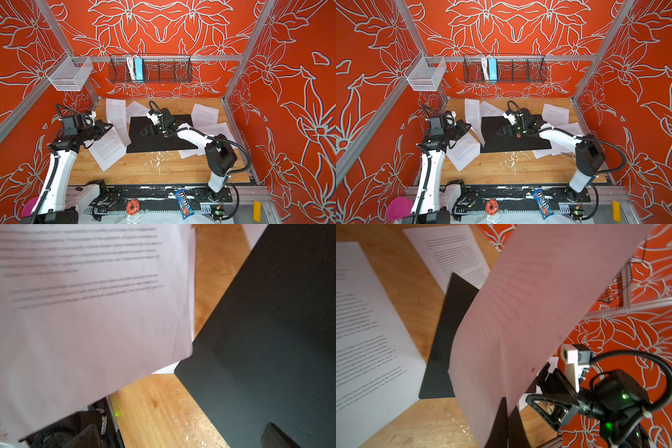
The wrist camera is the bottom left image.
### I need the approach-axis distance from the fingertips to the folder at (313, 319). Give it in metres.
0.128

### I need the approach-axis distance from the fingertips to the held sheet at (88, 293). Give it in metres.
0.084

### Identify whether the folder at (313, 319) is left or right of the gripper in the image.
right

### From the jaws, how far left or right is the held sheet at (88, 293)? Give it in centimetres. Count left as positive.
7.7

